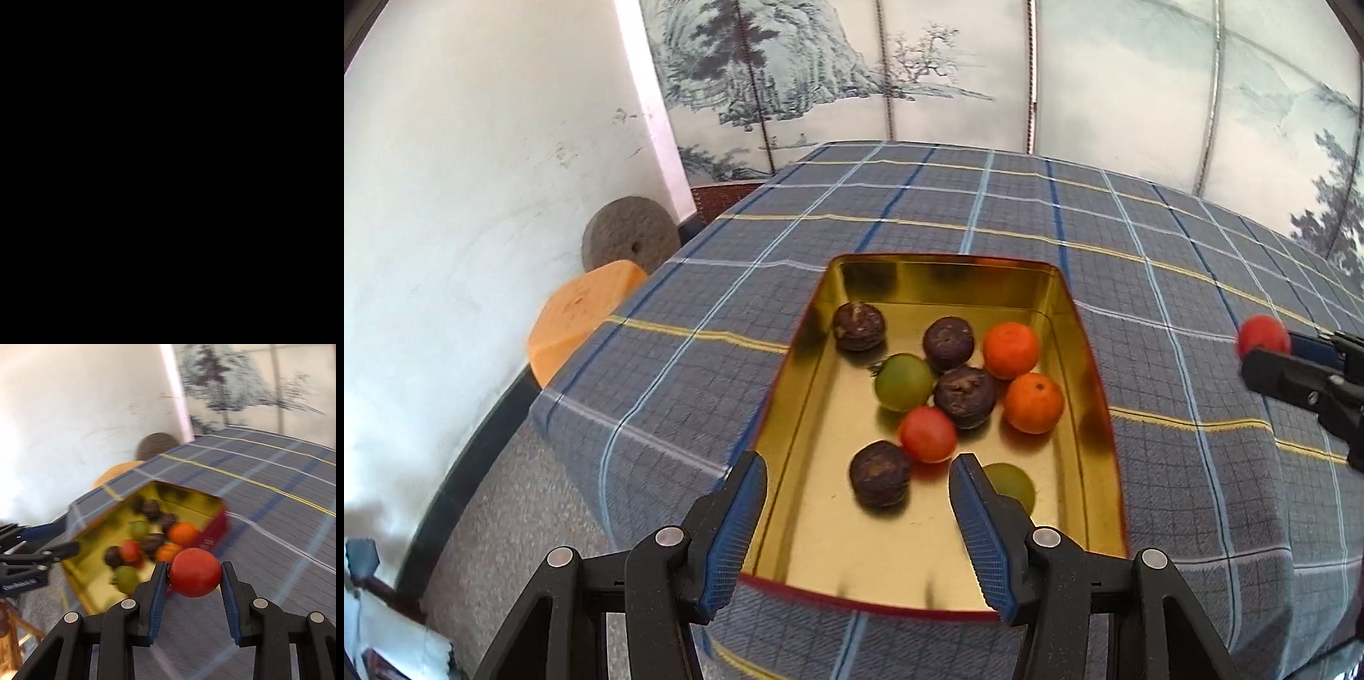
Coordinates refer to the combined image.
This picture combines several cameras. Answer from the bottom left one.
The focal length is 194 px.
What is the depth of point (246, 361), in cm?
92.9
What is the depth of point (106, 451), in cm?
150.9
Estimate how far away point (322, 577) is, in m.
0.20
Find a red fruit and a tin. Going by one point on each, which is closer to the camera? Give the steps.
Red fruit: at (196, 576), depth ≈ 10.1 cm
Tin: at (211, 538), depth ≈ 25.7 cm
Compare the depths: 10.1 < 25.7
Closer: red fruit
